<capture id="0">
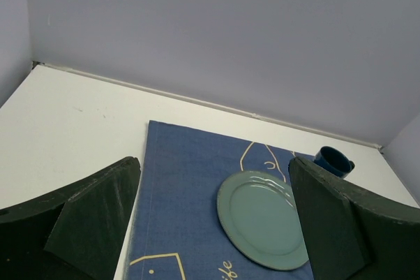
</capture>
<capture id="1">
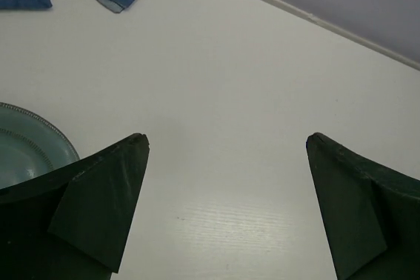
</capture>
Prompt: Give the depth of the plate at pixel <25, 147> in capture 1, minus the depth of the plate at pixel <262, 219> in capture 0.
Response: -235 mm.

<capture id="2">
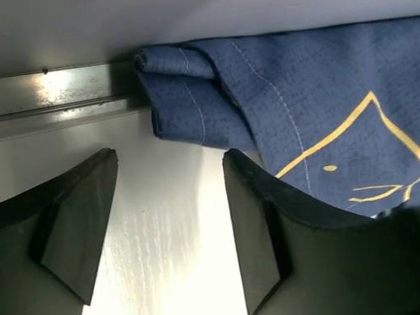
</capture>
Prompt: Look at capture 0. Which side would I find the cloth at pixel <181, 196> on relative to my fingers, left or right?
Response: Left.

